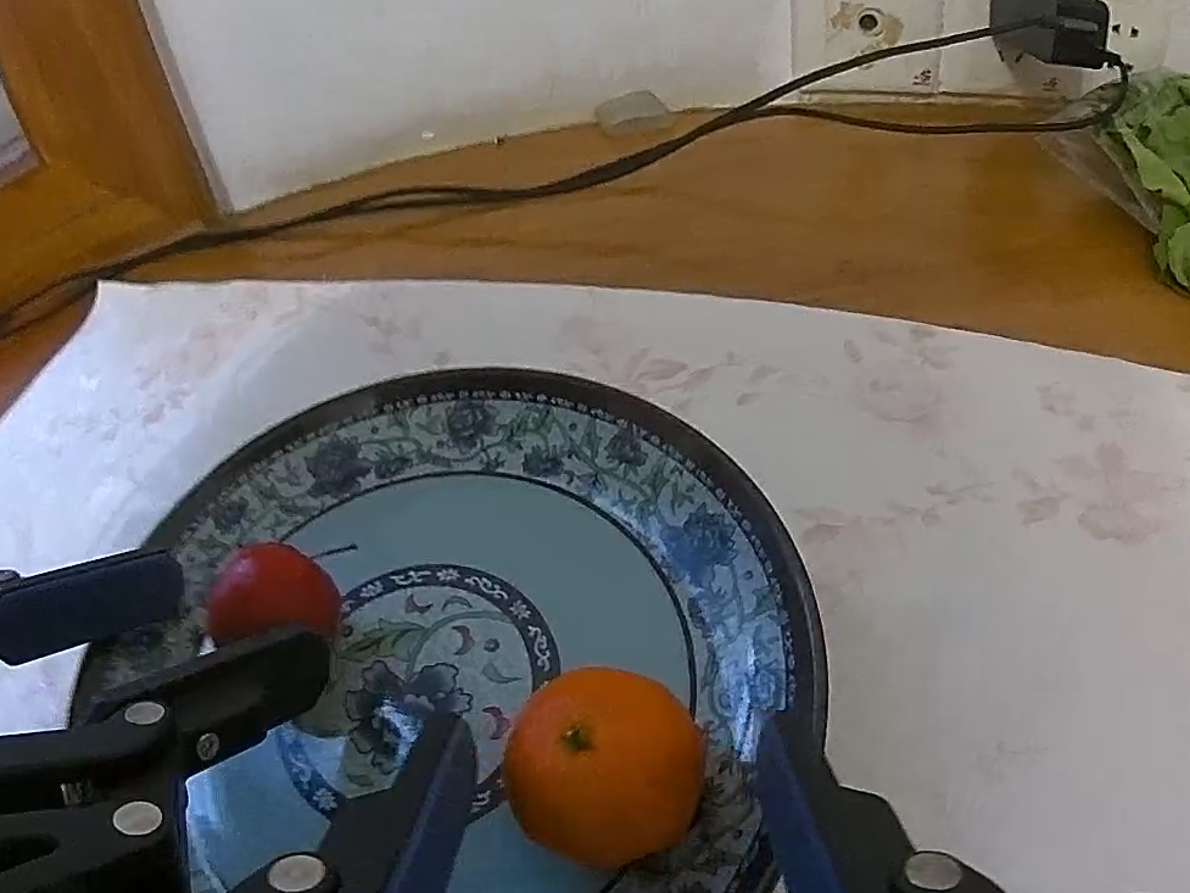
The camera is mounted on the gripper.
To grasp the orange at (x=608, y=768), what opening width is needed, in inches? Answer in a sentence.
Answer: I'd put it at 1.3 inches.
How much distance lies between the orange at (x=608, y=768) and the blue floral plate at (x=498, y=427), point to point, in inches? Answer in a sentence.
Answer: The distance is about 4.3 inches.
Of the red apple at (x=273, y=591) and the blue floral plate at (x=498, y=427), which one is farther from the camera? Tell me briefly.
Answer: Probably the blue floral plate.
